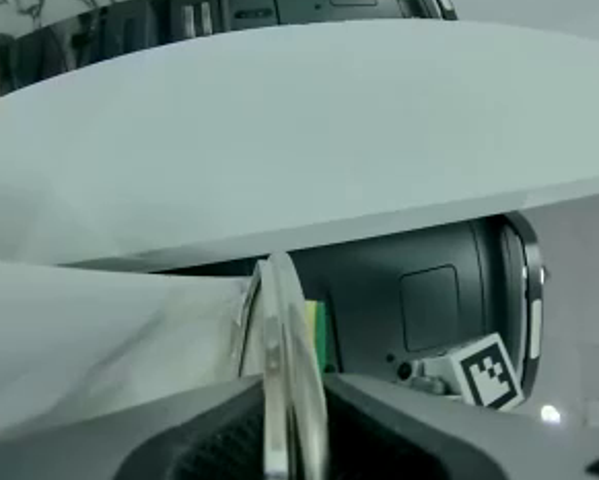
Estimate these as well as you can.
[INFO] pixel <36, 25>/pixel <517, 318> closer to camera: Pixel <36, 25>.
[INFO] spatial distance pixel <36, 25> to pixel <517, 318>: 94.6cm.
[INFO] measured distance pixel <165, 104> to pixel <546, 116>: 41.5cm.
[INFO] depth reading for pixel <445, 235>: 57.8cm.
